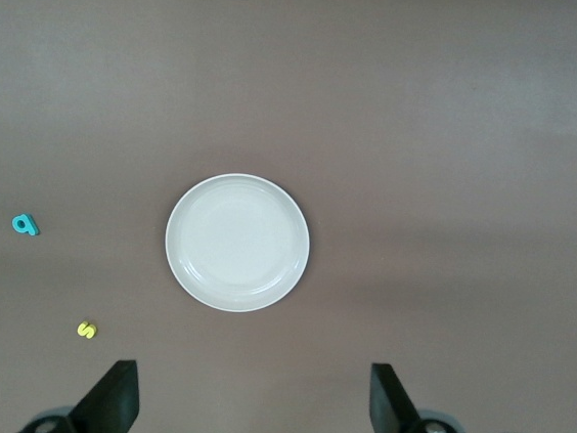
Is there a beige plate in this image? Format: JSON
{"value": true}
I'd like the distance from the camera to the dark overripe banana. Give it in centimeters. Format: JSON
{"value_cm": null}
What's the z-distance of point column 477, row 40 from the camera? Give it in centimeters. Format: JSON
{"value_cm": 53.1}
